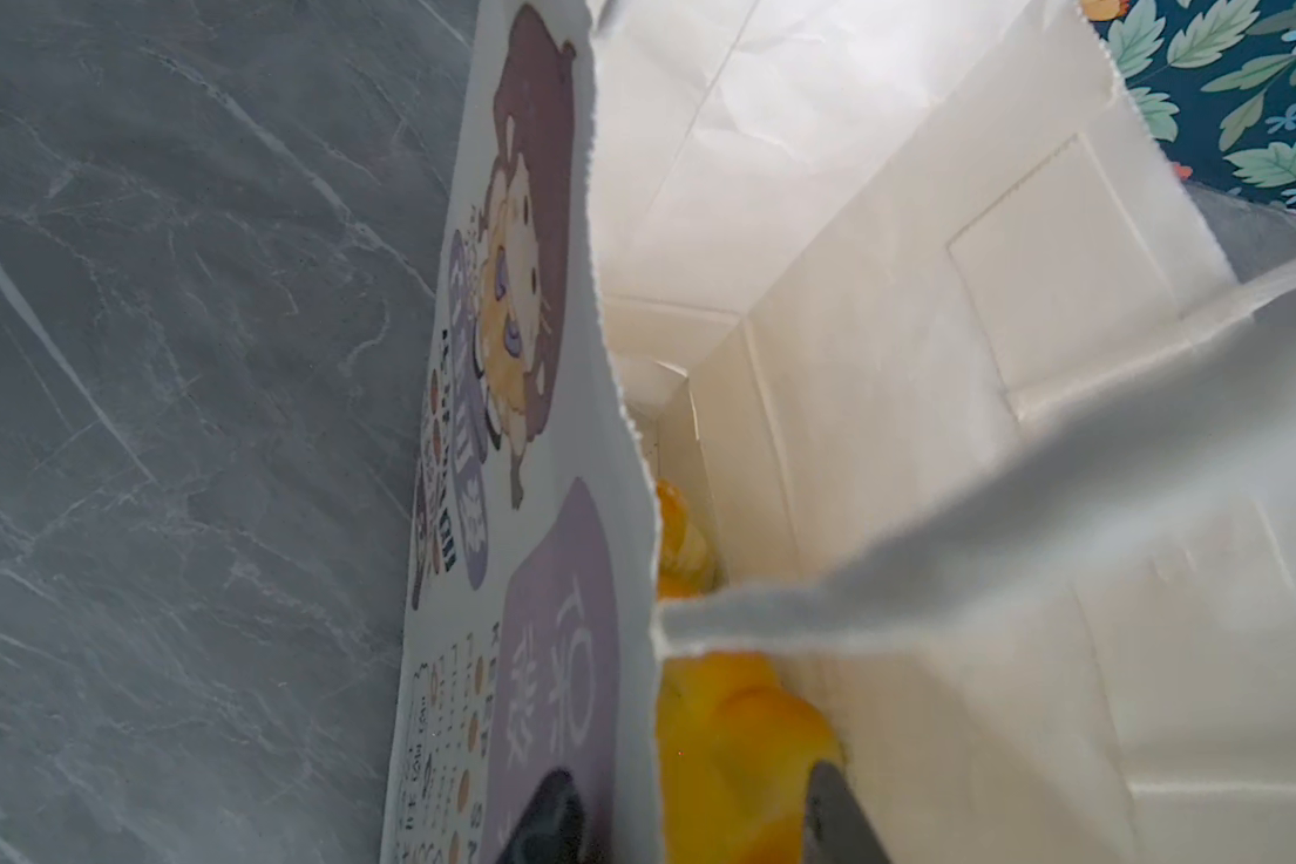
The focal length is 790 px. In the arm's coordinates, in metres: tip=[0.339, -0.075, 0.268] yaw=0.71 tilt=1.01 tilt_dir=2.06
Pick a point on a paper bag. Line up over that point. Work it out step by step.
Paper bag: at (816, 210)
Spot straight below the gripper: (470, 827)
Gap right in the picture ≈ 0.066 m
Gap up in the picture ≈ 0.156 m
Picture right, in the arm's axes = (cos(yaw), sin(yaw)) = (cos(0.71), sin(0.71)) = (0.758, 0.652)
Picture up, in the arm's axes = (-sin(yaw), cos(yaw)) = (-0.652, 0.758)
Move = gap right × picture right + gap up × picture up = 0.066 × (0.758, 0.652) + 0.156 × (-0.652, 0.758) = (-0.052, 0.161) m
Goal = tip + move = (0.339, -0.075) + (-0.052, 0.161) = (0.287, 0.086) m
Length of the move = √((-0.052)² + 0.161²) = 0.169 m
Lined up before moving (within 0.02 m)? 0.169 ≥ 0.02, so no
